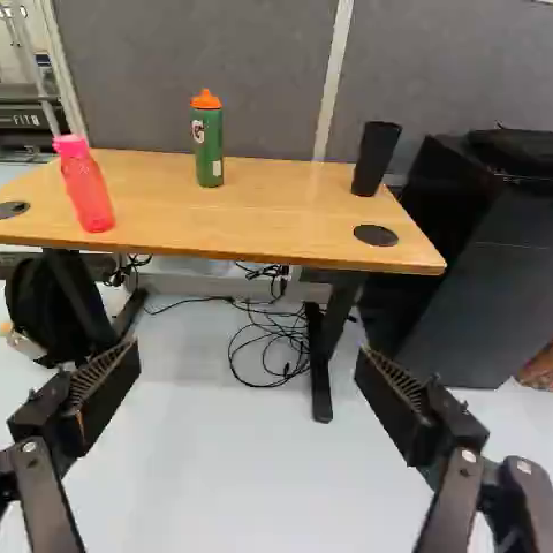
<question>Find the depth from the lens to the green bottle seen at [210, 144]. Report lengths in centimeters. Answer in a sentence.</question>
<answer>The depth of the green bottle seen at [210, 144] is 70.2 cm.</answer>
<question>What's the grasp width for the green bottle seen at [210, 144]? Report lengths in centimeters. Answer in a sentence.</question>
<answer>For the green bottle seen at [210, 144], the width is 7.9 cm.</answer>
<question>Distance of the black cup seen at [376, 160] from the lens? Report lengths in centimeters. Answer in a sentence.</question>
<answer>From where the picture was taken, the black cup seen at [376, 160] is about 69.6 cm away.</answer>
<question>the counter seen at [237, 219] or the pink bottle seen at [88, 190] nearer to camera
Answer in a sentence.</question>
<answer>Comparing the counter seen at [237, 219] and the pink bottle seen at [88, 190], the smaller distance from the camera belongs to the pink bottle.</answer>
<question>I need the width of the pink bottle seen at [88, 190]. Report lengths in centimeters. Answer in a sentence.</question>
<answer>Width-wise, the pink bottle seen at [88, 190] comes in at 7.3 cm.</answer>
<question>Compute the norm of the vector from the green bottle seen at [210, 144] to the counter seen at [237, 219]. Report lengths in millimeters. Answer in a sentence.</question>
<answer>distance from the green bottle seen at [210, 144] to the counter seen at [237, 219] is roughly 229 mm</answer>
